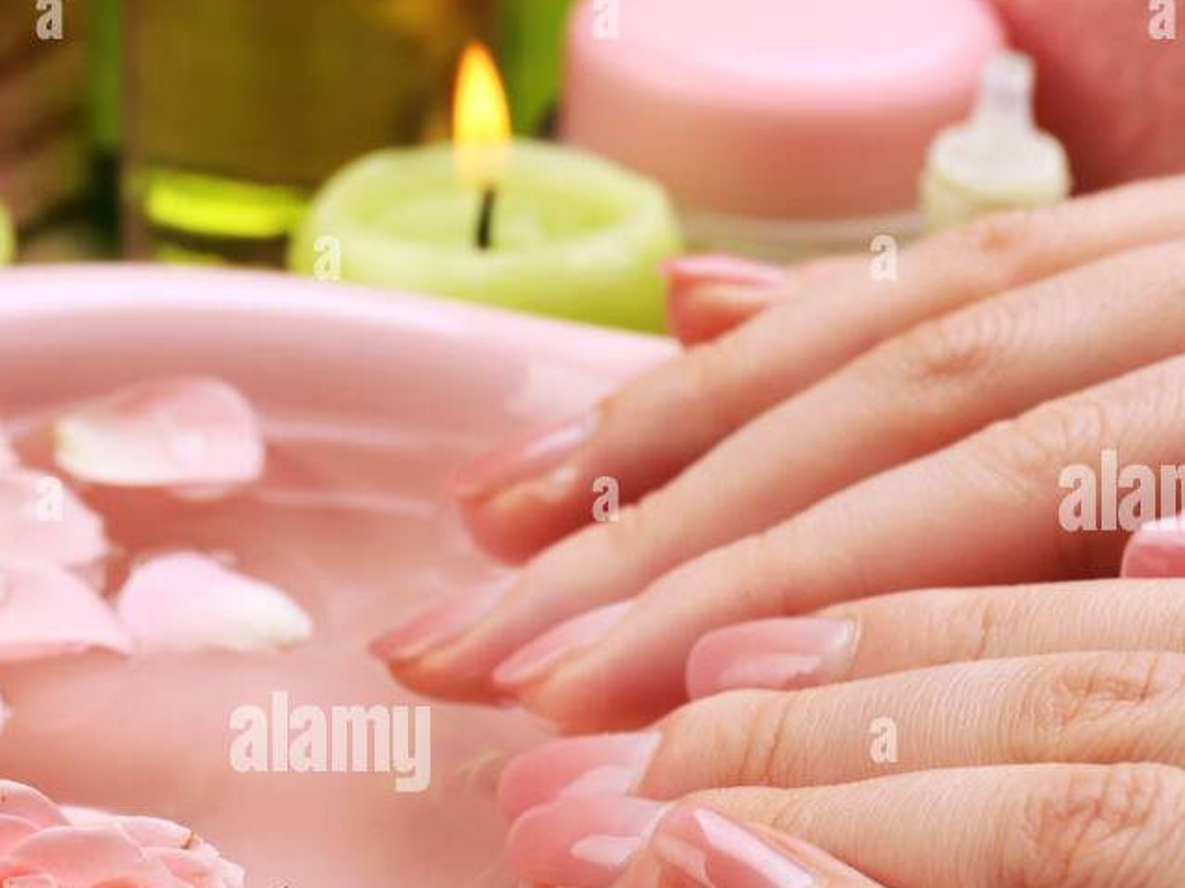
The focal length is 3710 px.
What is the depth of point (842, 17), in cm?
77.3
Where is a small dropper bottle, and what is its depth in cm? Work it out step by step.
Position in the image: (994, 152)
Endpoints: (939, 230), (1032, 63)
Apparent size = sqrt((1032 - 939)**2 + (230 - 63)**2) = 191 px
Actual size ~ 3.7 cm
Depth = focal length * actual size / apparent size = 3710 * 3.7 / 191 = 71.9 cm
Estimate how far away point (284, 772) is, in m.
0.564
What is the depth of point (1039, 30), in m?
0.772
